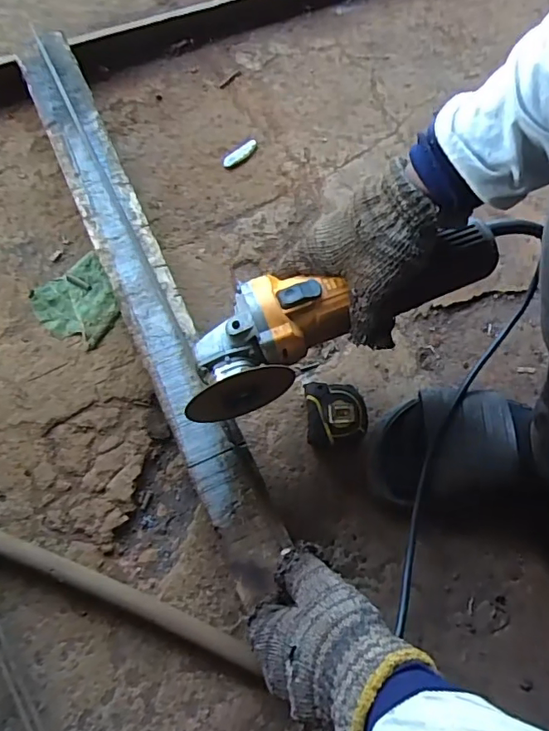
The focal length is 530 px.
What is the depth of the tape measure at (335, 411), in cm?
51.2
